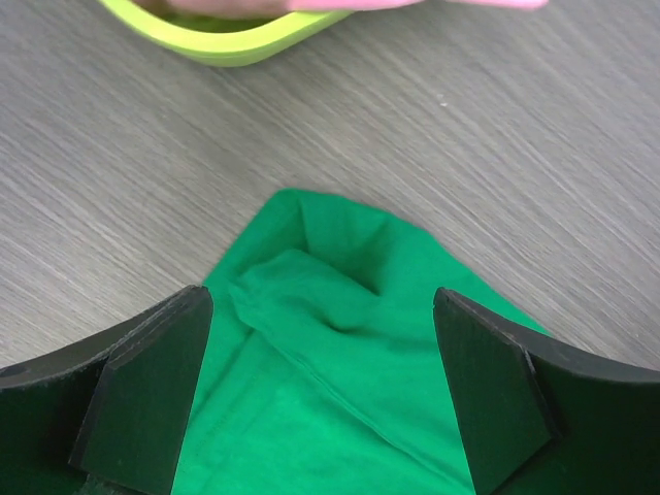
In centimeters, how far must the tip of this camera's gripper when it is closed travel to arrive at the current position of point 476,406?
6.4

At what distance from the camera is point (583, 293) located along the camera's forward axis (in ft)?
1.016

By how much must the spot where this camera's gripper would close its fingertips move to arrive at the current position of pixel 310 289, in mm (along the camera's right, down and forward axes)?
(-9, 5, 94)

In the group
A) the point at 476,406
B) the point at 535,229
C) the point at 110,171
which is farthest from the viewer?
the point at 535,229

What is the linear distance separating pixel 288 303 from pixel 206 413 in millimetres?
87

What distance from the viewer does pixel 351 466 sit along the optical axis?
272 millimetres

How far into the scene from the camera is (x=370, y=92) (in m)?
0.274

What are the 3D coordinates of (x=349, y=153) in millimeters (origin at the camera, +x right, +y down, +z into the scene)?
(12, -65, 271)

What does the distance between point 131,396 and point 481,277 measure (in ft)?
0.834

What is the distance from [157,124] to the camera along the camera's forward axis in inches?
9.71

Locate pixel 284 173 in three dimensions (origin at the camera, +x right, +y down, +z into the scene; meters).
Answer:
(-0.030, -0.049, 0.263)

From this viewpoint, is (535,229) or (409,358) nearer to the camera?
(409,358)

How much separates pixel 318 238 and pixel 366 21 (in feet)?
0.497

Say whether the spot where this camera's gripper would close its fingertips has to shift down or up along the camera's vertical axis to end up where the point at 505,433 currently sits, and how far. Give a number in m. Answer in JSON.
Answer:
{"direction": "down", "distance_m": 0.024}

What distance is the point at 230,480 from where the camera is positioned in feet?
0.839

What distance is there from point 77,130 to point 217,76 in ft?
0.291

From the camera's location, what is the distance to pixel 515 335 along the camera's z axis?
97 mm

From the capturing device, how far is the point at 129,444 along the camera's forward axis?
8.9 cm

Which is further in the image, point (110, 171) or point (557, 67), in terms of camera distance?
point (557, 67)

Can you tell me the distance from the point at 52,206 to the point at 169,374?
183mm

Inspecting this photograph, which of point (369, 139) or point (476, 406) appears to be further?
point (369, 139)

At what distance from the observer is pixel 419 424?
0.280 m

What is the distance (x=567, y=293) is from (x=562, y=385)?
27.5 centimetres

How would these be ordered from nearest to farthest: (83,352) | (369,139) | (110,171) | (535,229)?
(83,352) < (110,171) < (369,139) < (535,229)

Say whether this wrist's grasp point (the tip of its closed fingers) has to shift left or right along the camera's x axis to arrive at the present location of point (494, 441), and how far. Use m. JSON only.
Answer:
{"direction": "right", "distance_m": 0.043}

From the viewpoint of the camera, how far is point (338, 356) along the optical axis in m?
0.265

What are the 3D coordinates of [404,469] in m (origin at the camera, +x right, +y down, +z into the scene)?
(0.051, 0.153, 0.280)
